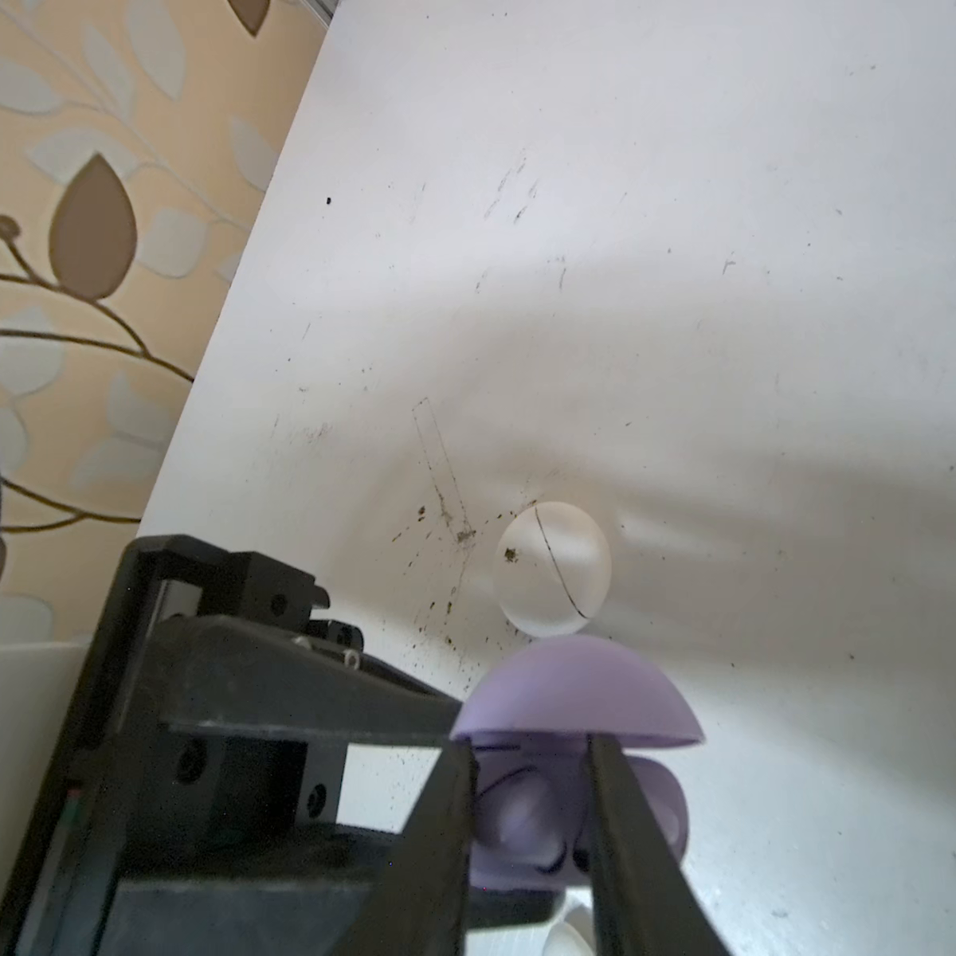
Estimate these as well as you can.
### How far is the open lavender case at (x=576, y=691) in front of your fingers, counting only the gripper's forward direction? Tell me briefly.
Roughly 6 millimeters ahead of the tips.

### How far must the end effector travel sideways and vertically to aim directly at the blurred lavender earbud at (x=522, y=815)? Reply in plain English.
Needs 1 millimeter left and 3 millimeters down to point at the blurred lavender earbud at (x=522, y=815).

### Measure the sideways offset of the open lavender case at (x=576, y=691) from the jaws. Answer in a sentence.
It's 9 millimeters right.

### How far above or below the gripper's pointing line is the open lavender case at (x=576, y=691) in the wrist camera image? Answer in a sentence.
Offset is 11 millimeters up.

